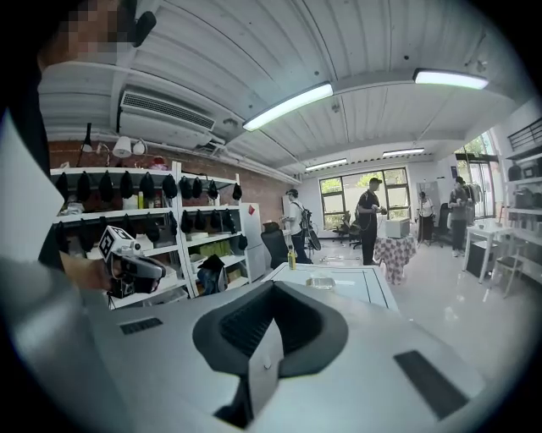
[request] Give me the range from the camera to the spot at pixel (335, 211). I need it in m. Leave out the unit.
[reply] 5.28
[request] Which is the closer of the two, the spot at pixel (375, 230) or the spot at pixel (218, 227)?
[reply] spot at pixel (218, 227)
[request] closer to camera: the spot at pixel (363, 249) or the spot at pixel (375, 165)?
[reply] spot at pixel (363, 249)
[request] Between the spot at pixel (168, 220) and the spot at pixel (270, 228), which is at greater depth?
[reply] spot at pixel (270, 228)
